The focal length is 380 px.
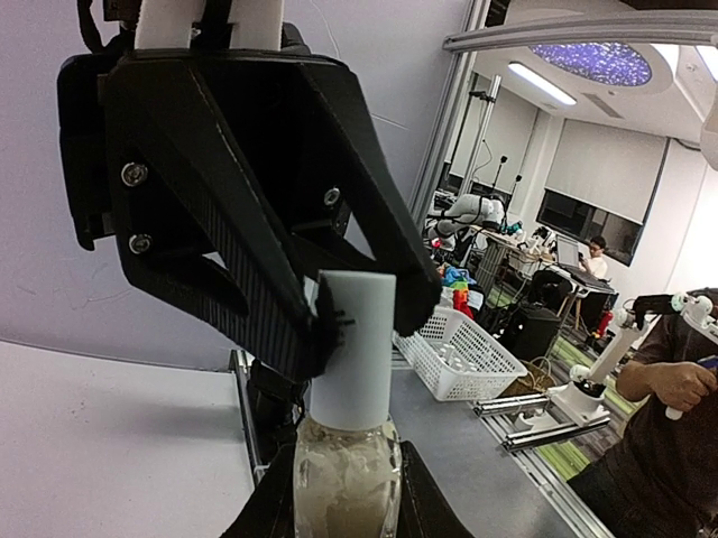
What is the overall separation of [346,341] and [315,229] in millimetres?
64

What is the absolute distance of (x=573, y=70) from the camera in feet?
8.986

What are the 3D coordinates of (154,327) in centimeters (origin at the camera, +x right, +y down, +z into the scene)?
(-38.2, 12.9, 67.5)

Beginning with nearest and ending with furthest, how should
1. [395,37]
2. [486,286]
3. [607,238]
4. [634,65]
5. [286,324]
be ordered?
[286,324] → [395,37] → [634,65] → [486,286] → [607,238]

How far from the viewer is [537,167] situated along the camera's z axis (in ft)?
16.673

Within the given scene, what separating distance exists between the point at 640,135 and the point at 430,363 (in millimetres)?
5306

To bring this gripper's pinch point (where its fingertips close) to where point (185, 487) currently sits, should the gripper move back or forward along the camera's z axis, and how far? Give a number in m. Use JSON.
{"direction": "forward", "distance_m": 0.352}

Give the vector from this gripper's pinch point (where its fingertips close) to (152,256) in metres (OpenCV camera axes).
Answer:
(-0.054, -0.053, 0.001)

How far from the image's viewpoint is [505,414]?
2.663 feet

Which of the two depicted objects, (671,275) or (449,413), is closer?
(449,413)

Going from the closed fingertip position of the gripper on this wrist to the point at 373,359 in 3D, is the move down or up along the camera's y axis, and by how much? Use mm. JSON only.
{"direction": "up", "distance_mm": 33}

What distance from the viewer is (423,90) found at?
0.678 m

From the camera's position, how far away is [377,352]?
71 millimetres

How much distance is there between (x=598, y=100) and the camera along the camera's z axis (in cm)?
366.5

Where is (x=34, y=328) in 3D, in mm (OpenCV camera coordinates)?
(-636, 135, 582)

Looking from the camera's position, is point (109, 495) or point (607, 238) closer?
point (109, 495)

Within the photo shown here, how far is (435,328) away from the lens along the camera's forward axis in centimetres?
112.3

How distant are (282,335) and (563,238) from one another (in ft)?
9.911

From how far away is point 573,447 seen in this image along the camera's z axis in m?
1.910

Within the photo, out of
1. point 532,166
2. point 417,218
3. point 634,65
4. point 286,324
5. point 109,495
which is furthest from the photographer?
point 532,166

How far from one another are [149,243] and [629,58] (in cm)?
322.9

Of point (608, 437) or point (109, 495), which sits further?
point (608, 437)

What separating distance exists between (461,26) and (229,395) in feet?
2.789

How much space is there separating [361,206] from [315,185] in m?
0.032

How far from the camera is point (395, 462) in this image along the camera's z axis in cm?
6.9

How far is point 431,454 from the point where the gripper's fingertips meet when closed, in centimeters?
64.9

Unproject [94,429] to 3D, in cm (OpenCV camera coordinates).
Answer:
(-39.9, 26.3, 46.8)
